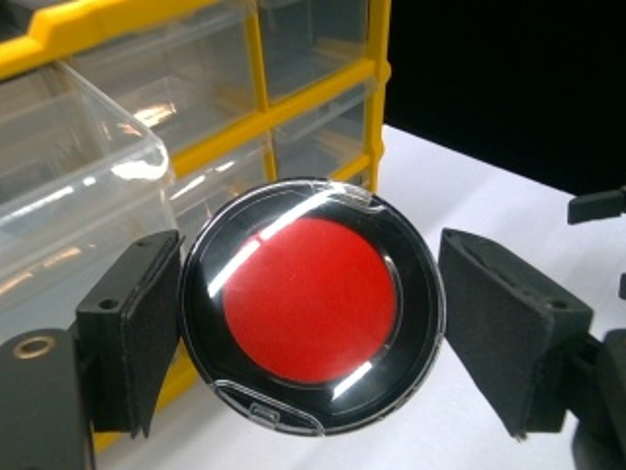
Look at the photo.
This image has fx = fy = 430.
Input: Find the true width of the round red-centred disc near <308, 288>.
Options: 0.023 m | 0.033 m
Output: 0.033 m
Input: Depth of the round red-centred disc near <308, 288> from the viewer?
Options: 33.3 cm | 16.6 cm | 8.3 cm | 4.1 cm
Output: 8.3 cm
